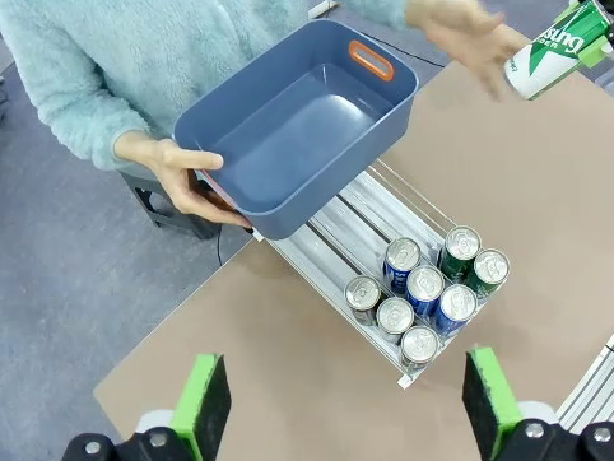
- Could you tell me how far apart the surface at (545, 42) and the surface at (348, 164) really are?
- 10.8 in
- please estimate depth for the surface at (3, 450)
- 62.4 in
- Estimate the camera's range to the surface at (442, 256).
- 26.5 in
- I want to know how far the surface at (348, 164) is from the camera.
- 22.0 in
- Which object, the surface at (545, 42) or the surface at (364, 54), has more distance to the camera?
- the surface at (364, 54)
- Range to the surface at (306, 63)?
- 26.1 in
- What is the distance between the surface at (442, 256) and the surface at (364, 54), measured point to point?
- 12.6 in
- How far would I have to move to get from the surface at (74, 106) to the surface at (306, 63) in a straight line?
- 14.1 in
